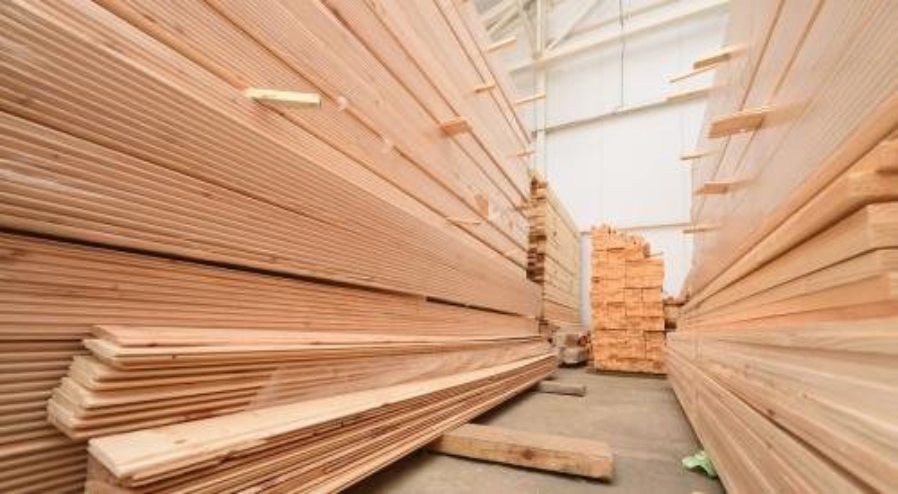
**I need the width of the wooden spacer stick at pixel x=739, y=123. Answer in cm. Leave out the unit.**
8

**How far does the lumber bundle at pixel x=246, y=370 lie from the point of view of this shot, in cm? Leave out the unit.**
171

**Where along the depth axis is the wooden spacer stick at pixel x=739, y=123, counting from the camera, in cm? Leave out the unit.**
233

